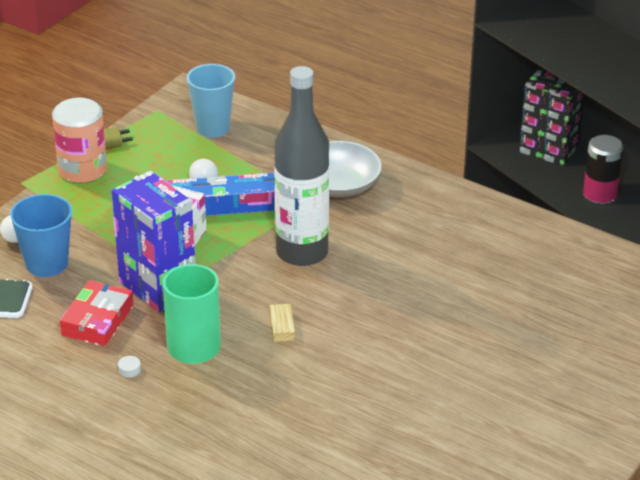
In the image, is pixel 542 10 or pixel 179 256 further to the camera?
pixel 542 10

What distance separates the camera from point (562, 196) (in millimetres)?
3474

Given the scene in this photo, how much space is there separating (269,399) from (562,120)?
1.372m

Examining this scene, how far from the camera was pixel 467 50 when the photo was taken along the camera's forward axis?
4.452 m

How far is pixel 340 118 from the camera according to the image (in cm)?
421.0

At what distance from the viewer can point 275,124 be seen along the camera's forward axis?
9.229 feet

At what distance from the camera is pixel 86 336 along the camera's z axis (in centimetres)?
239.3

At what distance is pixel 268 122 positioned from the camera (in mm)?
2818

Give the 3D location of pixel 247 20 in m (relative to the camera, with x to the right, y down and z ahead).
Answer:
(-0.186, -0.563, 4.562)

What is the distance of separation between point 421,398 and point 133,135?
73.5 centimetres

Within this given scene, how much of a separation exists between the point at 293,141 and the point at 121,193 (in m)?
0.243

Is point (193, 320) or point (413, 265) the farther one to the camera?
point (413, 265)

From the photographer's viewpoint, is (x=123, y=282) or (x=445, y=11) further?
(x=445, y=11)

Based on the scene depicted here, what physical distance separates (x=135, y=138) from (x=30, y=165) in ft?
4.353

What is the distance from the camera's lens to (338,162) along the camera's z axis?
271.6 centimetres

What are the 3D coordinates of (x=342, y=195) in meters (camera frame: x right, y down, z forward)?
(0.033, -0.066, 2.627)

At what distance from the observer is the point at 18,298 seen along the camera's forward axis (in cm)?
245.9
